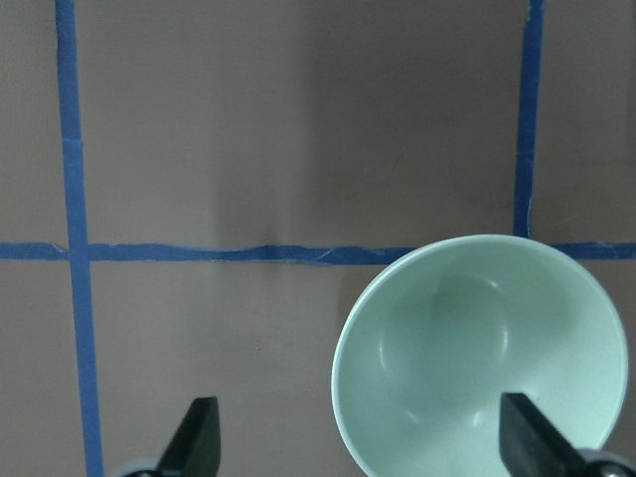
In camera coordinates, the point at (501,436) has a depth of 145 millimeters.
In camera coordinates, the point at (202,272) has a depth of 249 millimeters.
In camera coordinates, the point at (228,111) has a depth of 238 millimeters.
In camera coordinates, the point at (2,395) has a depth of 255 millimeters.
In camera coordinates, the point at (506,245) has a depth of 202 millimeters.
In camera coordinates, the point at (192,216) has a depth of 245 millimeters.
